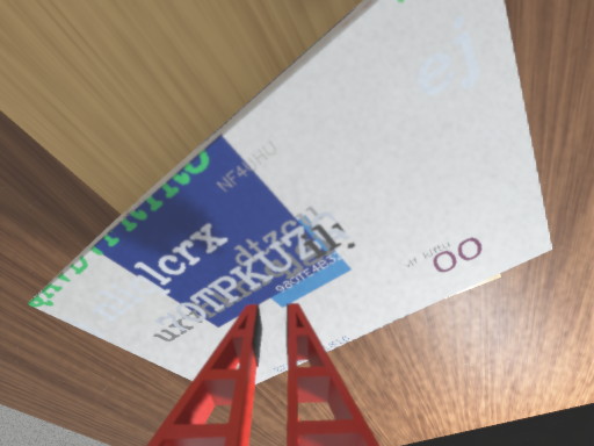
Which is at less depth: the box located at (328, 195) or the spot at pixel (572, 350)?
the box located at (328, 195)
Taking the spot at pixel (432, 278) as the closer one, how much farther is the spot at pixel (555, 441)?
roughly 28.7 cm
Tell me how far it is between the spot at pixel (275, 19) and the box located at (328, 195).
roughly 10.1 cm
Order the spot at pixel (275, 19) and the spot at pixel (518, 100) by distance to the camera: which is closest?
the spot at pixel (518, 100)
Can you see whether the spot at pixel (565, 383) or the spot at pixel (269, 112) is farther from the camera?
the spot at pixel (565, 383)
How far is the spot at pixel (555, 441) to the spot at pixel (565, 383)?
roughly 12.1 cm
